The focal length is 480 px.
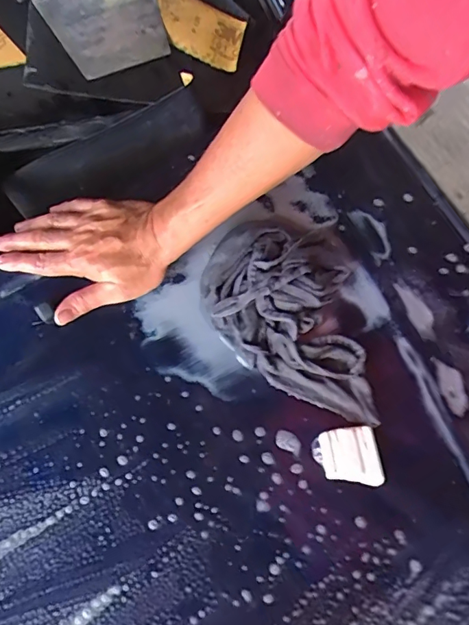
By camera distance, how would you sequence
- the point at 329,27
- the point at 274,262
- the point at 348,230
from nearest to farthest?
the point at 329,27 → the point at 274,262 → the point at 348,230

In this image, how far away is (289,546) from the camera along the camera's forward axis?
1.437 ft

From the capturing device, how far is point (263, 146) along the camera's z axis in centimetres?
38.9

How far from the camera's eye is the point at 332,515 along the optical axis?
1.487 feet

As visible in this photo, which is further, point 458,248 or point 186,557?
point 458,248

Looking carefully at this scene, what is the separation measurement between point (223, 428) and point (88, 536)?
14.9 centimetres

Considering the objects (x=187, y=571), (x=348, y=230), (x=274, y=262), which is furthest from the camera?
(x=348, y=230)

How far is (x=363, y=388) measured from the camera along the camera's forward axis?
491 millimetres

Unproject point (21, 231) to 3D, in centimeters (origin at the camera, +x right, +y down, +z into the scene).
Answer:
(-22.9, -8.7, 51.1)

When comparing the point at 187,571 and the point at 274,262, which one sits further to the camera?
the point at 274,262

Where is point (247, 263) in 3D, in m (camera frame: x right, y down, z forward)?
(0.012, -0.049, 0.480)

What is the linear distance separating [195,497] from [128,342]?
0.16m

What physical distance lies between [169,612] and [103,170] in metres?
0.46

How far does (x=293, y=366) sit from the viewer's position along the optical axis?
48.2 centimetres

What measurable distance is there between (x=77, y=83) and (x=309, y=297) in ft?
1.27

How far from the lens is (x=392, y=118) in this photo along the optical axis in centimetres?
36.7

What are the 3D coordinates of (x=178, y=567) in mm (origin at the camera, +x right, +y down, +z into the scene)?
(-48, 219, 419)

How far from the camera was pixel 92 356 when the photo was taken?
46.9 centimetres

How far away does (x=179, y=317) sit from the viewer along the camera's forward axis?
1.617 ft

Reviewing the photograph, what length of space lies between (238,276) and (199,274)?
5.1 cm

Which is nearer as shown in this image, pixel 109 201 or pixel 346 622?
pixel 346 622

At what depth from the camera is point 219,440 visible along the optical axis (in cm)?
45.6

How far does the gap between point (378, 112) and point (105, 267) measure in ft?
0.89
